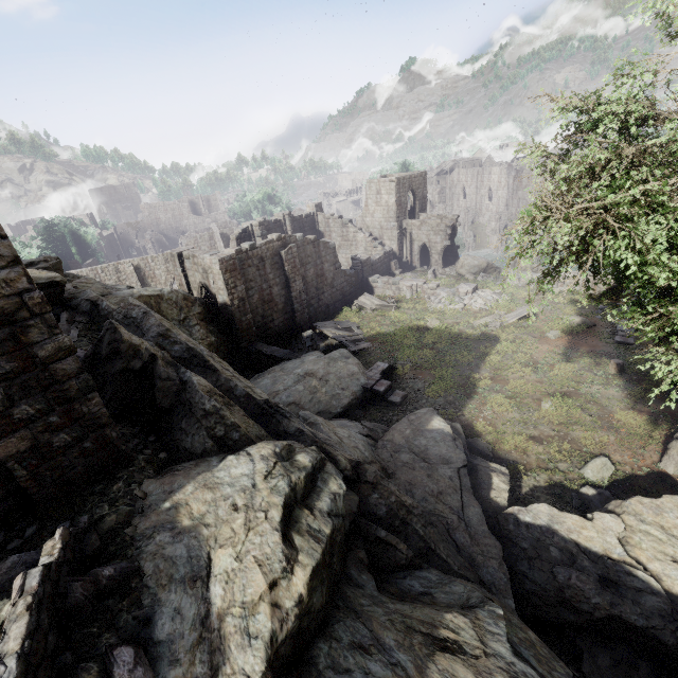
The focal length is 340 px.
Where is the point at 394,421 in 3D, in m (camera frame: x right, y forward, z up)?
(2.51, 15.31, -3.71)

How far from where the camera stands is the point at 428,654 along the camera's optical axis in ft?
13.0

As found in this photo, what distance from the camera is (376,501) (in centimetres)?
724

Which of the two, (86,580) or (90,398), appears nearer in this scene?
(86,580)

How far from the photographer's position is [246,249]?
70.3 feet

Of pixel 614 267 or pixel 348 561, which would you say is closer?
pixel 348 561

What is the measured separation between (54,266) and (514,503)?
90.1 ft

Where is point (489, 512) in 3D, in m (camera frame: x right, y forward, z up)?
(4.15, 9.32, -4.76)

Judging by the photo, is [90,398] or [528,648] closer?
[528,648]

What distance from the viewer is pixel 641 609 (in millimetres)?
6648

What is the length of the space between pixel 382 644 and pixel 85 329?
13.1 metres

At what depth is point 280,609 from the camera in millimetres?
3803

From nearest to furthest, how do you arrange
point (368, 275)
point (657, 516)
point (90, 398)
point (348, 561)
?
point (90, 398)
point (348, 561)
point (657, 516)
point (368, 275)

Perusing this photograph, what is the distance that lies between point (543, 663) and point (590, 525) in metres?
4.84

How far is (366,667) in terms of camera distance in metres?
3.78

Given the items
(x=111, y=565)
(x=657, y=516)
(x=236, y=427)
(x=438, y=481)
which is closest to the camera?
(x=111, y=565)

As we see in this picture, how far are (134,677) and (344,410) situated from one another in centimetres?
1309

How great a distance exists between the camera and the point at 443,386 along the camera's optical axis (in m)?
16.8

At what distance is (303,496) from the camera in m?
5.34

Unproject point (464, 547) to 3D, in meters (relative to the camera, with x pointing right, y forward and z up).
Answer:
(2.93, 7.92, -4.86)

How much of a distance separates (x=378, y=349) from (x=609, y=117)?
1582 cm

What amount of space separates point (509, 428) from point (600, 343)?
8879mm

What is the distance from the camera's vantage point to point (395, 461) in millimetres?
10977
